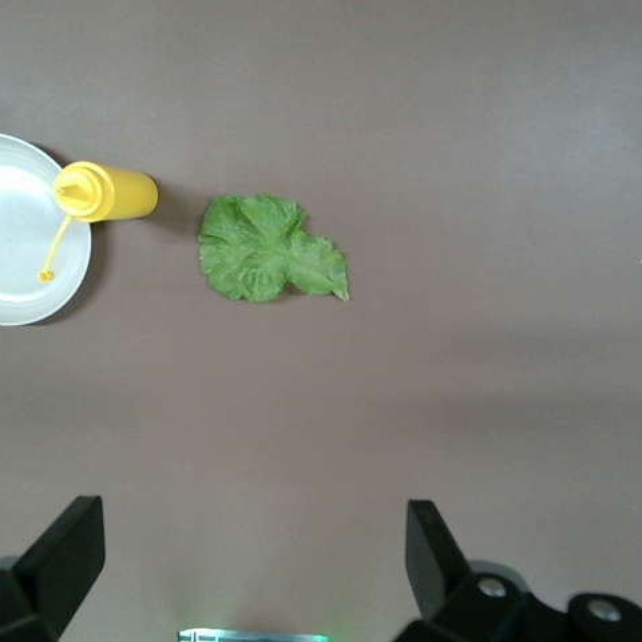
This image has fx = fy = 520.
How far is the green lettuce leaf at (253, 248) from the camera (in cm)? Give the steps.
Physical size ≈ 13.9 cm
Edge pixels: (201, 250), (332, 245)
Size in the image = √((332 − 201)² + (250 − 245)²) = 131 px
Depth = focal length × physical size / size in the image = 520 × 13.9 / 131 = 55.2 cm
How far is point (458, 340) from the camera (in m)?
0.569
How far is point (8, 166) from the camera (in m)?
0.534
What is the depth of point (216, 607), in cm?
65.8
